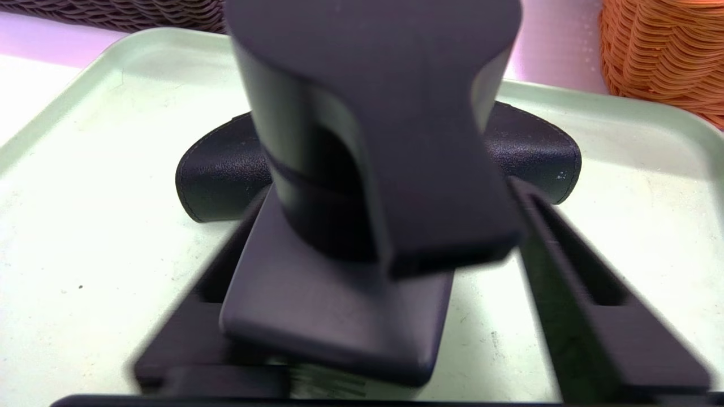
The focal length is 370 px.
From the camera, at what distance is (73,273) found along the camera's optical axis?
169 mm

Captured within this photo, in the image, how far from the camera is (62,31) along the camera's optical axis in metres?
0.283

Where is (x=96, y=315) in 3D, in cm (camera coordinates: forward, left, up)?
(15.8, 11.6, -4.7)

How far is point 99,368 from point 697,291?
25.3 centimetres

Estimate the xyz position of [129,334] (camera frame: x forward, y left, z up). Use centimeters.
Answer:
(15.3, 9.9, -5.4)

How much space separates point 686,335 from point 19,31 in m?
0.462

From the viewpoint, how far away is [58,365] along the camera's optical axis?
0.482 feet

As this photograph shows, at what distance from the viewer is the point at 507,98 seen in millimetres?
229

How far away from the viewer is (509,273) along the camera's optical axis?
0.540ft

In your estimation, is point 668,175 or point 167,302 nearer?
point 167,302

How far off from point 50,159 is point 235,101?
4.26 inches

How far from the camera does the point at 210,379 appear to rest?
0.195 feet

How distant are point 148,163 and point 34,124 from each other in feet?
0.270

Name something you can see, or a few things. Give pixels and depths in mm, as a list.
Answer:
- tray floor [85,225]: 183 mm

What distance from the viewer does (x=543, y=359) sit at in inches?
5.70

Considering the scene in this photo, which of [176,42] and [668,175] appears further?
[176,42]

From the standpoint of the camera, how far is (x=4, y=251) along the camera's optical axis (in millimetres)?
176

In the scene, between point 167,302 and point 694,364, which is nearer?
point 694,364
